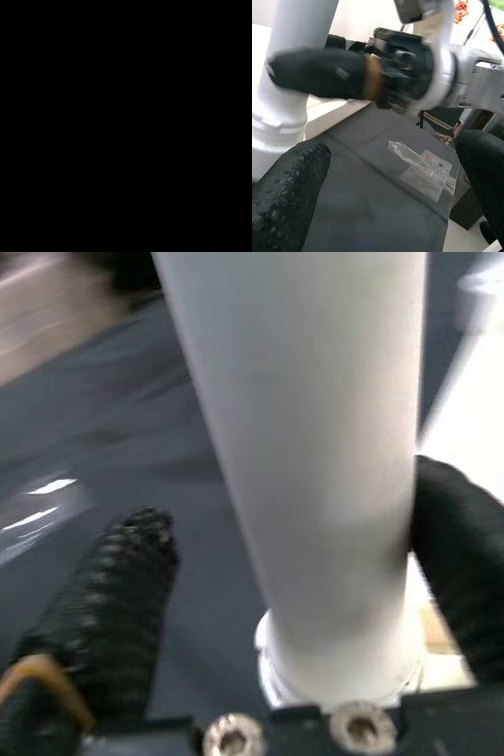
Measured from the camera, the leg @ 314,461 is 6.7cm away.
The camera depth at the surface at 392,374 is 6.5cm.
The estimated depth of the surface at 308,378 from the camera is 6.2cm.
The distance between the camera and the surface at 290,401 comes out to 6.4cm.
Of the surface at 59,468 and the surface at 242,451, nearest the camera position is the surface at 242,451.
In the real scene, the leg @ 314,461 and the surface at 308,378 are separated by 1.3cm, point to point.
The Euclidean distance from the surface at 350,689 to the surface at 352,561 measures 3.9cm.
